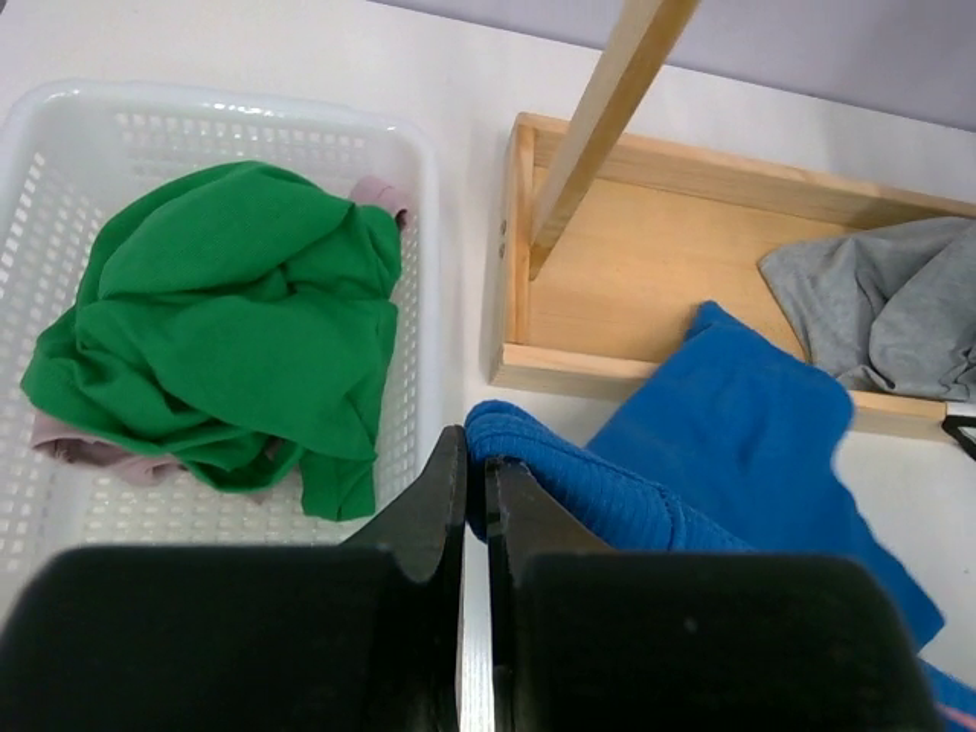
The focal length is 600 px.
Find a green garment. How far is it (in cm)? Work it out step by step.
Position in the image: (229, 327)
Endpoints: (90, 263), (384, 383)
Size in the image = √((384 − 90)² + (383 − 263)²) = 318 px
Real size ≈ 19.3 cm
Distance = focal length × real size ÷ size in the image = 600 × 19.3 ÷ 318 = 36.4 cm
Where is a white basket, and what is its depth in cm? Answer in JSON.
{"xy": [86, 145], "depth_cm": 39.2}
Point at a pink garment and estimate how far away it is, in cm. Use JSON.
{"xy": [55, 438], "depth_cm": 32.9}
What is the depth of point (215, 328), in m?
0.331
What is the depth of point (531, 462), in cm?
12.7
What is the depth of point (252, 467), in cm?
36.8
